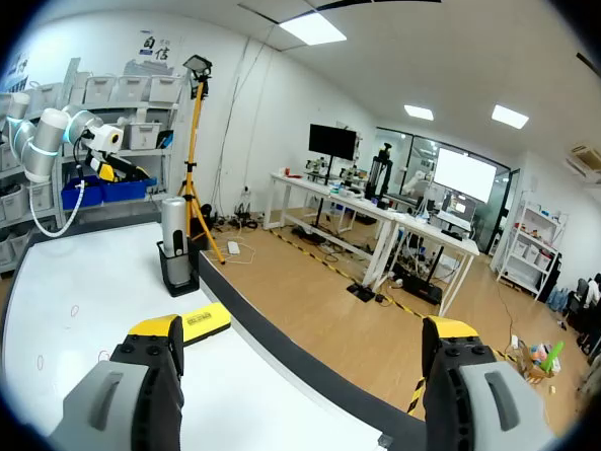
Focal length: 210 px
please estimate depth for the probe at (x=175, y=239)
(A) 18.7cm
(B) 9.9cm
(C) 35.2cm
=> (C)
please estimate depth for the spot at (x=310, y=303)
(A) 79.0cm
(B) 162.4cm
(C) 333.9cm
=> (B)
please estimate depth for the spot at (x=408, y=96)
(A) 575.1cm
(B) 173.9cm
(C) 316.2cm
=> (C)
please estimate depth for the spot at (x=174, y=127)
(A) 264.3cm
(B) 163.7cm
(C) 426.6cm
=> (B)
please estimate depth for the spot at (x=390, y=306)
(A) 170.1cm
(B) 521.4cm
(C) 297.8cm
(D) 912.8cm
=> (A)
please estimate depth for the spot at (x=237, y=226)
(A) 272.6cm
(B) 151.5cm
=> (A)
